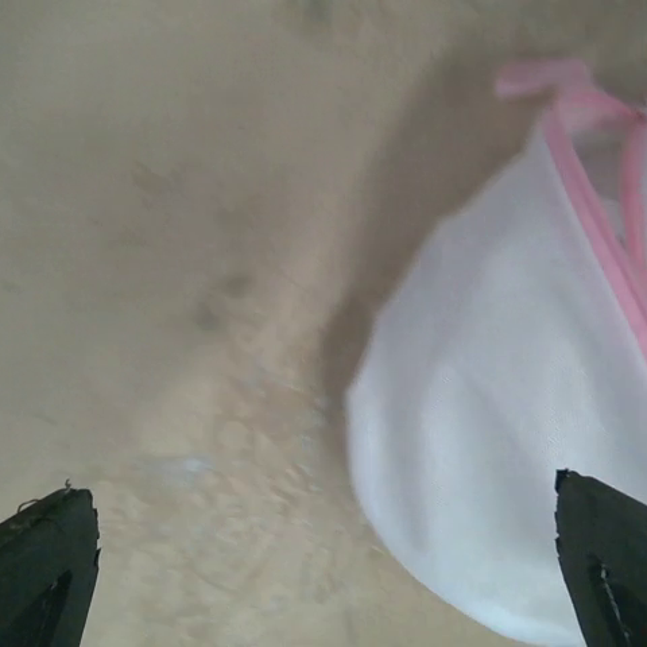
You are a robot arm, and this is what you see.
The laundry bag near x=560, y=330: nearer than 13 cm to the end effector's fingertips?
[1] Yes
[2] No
1
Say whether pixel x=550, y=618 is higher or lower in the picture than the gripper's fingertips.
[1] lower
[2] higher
1
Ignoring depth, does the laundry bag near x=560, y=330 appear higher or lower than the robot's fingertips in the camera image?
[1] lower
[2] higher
2
